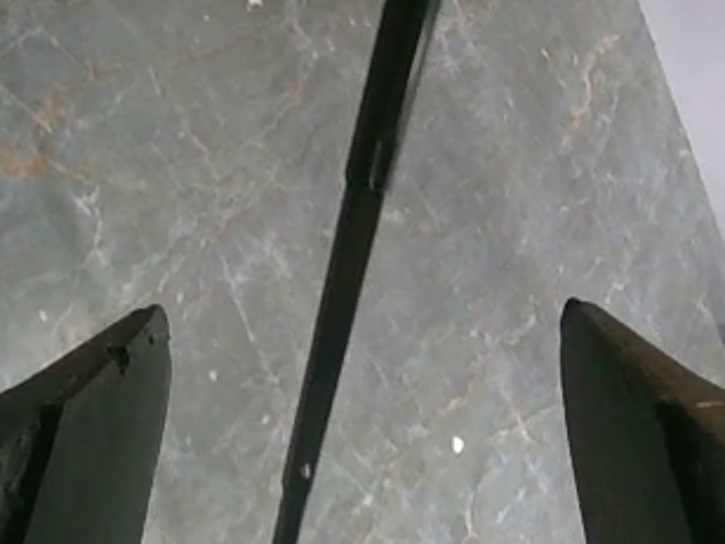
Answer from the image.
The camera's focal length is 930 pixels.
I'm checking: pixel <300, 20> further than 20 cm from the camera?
yes
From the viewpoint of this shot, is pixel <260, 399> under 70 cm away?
yes
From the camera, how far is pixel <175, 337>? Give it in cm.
29.5 cm
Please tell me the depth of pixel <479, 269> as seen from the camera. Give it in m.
0.449 m
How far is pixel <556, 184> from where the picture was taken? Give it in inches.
21.3 in
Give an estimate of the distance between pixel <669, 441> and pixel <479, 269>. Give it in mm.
355 mm
